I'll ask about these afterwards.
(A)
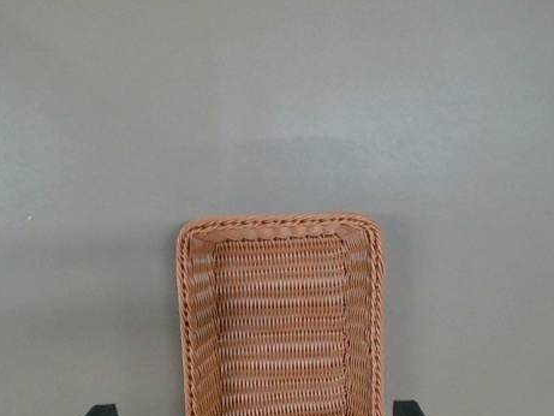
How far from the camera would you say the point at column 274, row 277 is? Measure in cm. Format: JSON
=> {"result_cm": 60.3}
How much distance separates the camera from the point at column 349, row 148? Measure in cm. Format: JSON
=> {"result_cm": 59.9}
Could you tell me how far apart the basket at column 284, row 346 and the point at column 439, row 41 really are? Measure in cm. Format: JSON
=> {"result_cm": 43.8}
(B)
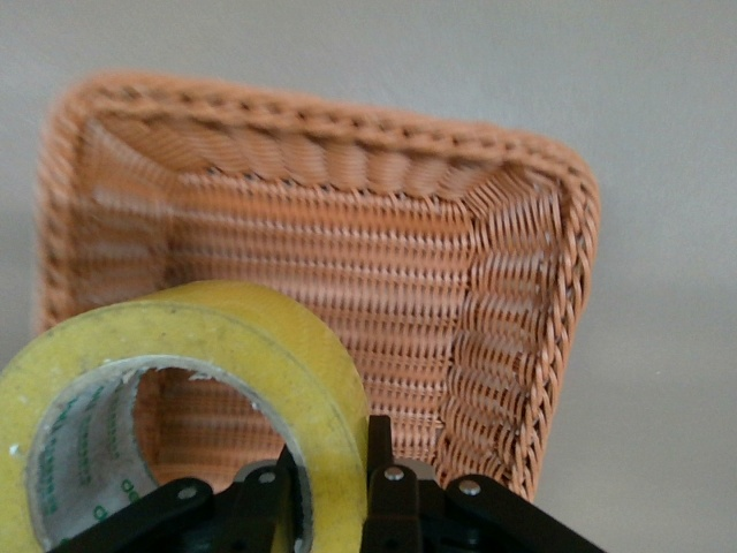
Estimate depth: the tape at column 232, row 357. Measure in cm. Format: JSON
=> {"result_cm": 11.0}
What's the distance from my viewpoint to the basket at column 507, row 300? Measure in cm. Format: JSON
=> {"result_cm": 23.1}
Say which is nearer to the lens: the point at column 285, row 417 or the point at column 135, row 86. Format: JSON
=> {"result": "point at column 285, row 417"}
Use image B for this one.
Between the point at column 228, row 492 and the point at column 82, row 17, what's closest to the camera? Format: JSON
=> {"result": "point at column 228, row 492"}
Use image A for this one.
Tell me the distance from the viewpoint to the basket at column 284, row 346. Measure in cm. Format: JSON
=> {"result_cm": 60.8}
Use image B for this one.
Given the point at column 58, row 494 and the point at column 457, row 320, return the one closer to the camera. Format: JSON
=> {"result": "point at column 58, row 494"}
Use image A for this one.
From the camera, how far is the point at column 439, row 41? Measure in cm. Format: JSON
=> {"result_cm": 59.1}
